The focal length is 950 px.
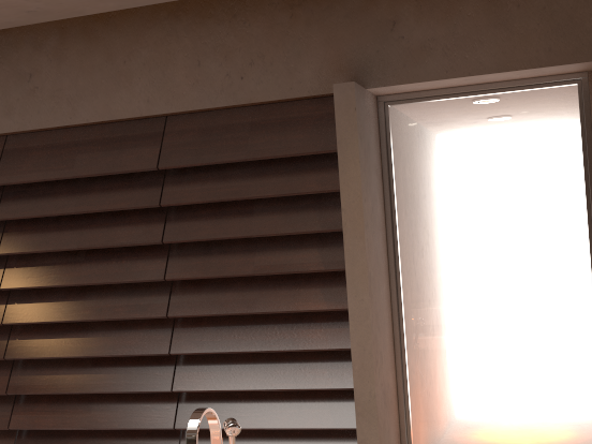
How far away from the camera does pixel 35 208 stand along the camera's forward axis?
505 cm

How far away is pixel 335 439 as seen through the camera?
4.62m

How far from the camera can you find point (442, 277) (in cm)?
477

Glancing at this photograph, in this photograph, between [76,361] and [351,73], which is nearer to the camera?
[351,73]

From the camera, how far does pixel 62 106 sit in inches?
200

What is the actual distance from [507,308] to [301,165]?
1220 mm

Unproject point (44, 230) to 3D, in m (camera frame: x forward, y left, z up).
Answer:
(5.08, 1.36, -0.04)

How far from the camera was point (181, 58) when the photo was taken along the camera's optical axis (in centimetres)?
488

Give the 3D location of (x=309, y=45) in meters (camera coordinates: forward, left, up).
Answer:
(4.68, -0.06, 0.86)

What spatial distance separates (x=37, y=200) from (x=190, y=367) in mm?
1242

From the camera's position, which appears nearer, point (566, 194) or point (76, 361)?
point (566, 194)

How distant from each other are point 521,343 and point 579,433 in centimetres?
49

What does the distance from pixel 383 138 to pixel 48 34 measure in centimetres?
189

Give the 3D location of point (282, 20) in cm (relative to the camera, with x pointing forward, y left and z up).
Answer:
(472, 7, 100)

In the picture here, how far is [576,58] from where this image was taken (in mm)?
4326

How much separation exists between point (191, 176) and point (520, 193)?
64.4 inches

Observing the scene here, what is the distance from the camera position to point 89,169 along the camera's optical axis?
4.95 m

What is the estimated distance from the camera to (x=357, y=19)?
4.62 meters

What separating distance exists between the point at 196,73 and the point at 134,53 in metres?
0.37

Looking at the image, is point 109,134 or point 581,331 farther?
point 109,134

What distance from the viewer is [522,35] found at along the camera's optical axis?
440 cm
